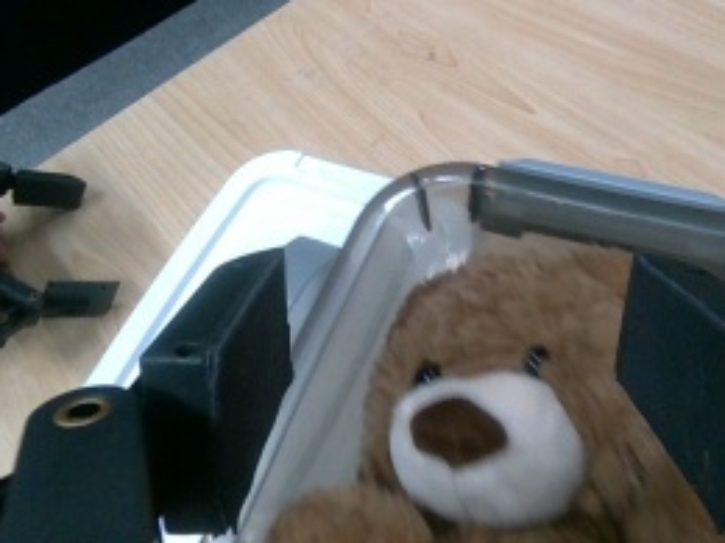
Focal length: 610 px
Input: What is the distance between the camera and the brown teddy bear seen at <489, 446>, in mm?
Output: 178 mm
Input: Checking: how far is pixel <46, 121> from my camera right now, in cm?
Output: 142.7 cm
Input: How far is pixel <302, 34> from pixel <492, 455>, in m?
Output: 0.389 m
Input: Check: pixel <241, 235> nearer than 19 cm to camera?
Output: Nope
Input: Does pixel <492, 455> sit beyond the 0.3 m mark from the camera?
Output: Nope
